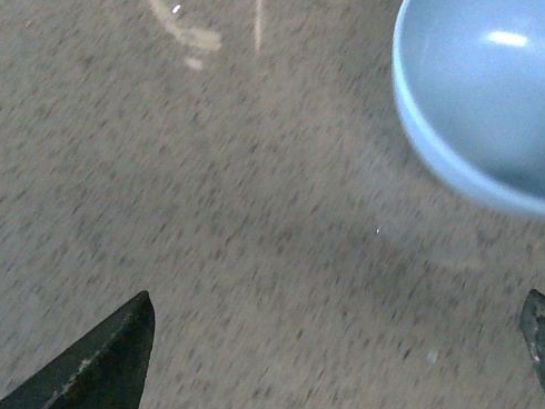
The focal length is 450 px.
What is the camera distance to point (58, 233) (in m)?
0.219

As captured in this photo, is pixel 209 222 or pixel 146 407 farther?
pixel 209 222

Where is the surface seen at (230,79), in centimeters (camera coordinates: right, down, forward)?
(-2.3, -6.9, 24.6)

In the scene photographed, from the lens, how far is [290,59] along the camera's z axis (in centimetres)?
25.0

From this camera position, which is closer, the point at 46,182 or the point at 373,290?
the point at 373,290

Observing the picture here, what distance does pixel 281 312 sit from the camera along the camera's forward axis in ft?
0.668

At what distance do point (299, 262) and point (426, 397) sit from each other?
0.268 feet

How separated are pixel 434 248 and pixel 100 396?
0.172 meters

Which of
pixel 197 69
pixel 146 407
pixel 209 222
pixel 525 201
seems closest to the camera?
pixel 525 201

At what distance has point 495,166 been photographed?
223mm

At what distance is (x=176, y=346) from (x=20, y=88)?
6.52 inches

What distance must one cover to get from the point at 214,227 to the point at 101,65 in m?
0.116

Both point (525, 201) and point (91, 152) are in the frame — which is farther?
point (91, 152)

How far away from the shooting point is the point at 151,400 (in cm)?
19.3

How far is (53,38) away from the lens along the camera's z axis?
0.259 m

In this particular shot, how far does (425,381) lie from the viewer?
192 mm

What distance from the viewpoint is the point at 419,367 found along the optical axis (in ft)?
0.636

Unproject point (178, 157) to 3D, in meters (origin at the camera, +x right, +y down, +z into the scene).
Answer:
(-0.048, -0.024, 0.231)

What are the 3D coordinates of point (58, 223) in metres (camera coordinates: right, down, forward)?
(-0.105, 0.010, 0.220)

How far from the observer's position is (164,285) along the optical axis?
20.9 cm

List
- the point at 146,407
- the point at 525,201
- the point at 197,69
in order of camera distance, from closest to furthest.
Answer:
the point at 525,201 → the point at 146,407 → the point at 197,69

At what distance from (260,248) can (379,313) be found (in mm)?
63

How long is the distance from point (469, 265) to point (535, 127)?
8.3 centimetres
